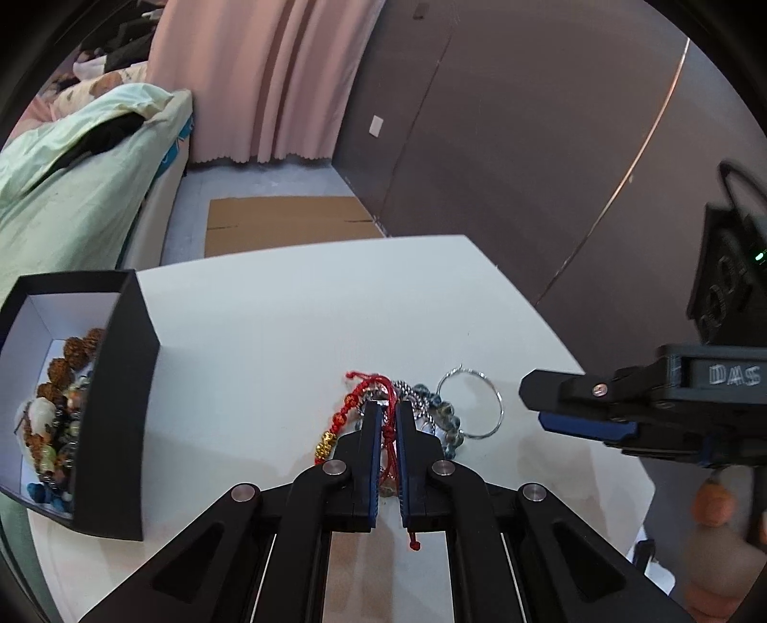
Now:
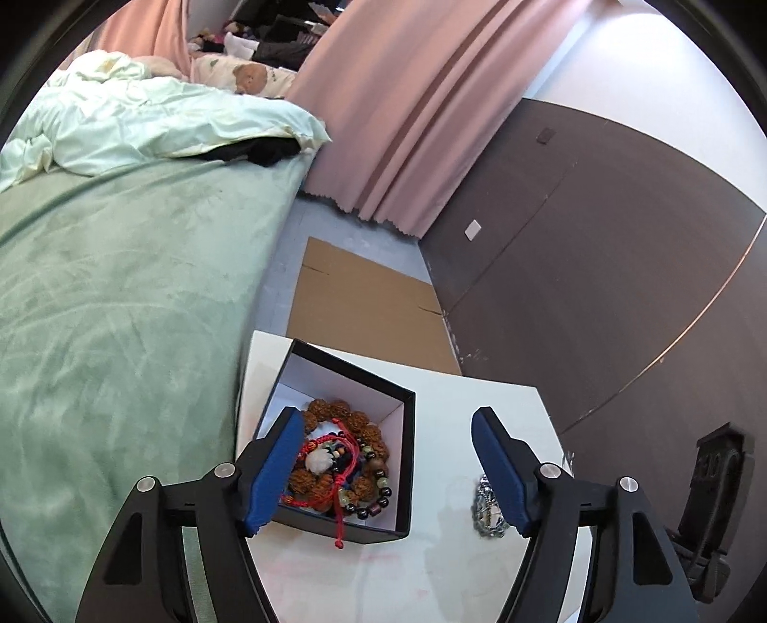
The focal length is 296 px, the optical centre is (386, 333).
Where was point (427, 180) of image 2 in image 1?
[314, 98]
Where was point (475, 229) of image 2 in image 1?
[378, 124]
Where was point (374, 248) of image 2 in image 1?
[283, 184]
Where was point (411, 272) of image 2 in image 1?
[329, 192]
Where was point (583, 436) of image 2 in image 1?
[569, 294]
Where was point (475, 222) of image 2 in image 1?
[376, 117]
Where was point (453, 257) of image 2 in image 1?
[367, 160]
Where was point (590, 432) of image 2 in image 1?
[576, 286]
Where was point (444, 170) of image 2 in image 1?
[329, 82]
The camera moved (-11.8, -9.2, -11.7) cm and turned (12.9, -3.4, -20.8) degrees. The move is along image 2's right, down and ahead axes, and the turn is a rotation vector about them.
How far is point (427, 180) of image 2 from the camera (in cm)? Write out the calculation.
Same point in image 1: (314, 98)
Lens distortion: too large to triangulate
Depth ~ 143.0 cm
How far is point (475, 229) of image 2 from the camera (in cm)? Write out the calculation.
Same point in image 1: (378, 124)
Lens distortion: too large to triangulate
Depth ~ 130.4 cm
